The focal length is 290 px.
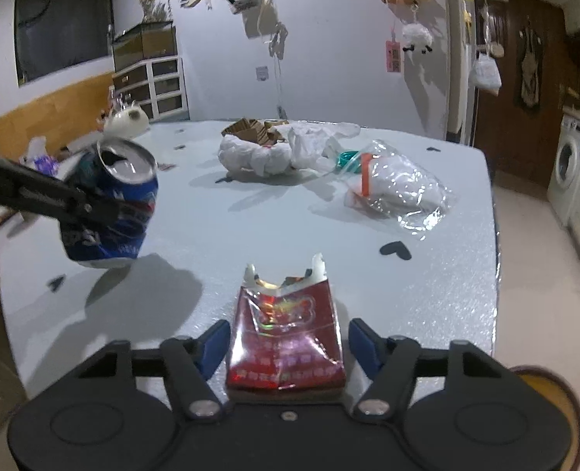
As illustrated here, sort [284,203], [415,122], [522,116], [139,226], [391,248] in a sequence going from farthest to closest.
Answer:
[522,116]
[415,122]
[284,203]
[391,248]
[139,226]

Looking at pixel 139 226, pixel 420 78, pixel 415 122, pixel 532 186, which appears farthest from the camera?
pixel 532 186

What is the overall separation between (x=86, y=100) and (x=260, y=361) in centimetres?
180.5

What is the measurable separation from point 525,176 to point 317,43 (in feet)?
8.625

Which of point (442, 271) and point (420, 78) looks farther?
point (420, 78)

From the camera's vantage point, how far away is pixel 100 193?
0.164 meters

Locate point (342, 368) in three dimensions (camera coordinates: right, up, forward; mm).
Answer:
(22, -54, 108)

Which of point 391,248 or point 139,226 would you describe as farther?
point 391,248

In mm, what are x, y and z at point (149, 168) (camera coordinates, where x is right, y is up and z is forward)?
(-104, 52, 194)

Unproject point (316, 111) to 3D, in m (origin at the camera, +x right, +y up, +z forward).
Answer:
(0.094, 0.443, 0.960)

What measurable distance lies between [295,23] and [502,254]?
5.085ft

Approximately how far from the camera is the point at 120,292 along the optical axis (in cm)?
21.2

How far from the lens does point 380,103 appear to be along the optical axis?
2.703ft

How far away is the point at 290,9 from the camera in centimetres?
78.3

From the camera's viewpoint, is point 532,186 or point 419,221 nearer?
point 419,221

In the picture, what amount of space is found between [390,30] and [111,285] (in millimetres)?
926

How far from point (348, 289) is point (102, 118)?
176.5 centimetres

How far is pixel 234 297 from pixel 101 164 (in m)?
0.133

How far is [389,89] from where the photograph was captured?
0.782 m

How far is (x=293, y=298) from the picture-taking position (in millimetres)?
142

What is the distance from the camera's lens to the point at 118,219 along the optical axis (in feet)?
0.588

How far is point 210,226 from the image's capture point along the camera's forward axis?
0.947 feet

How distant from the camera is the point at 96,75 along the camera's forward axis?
1218 mm
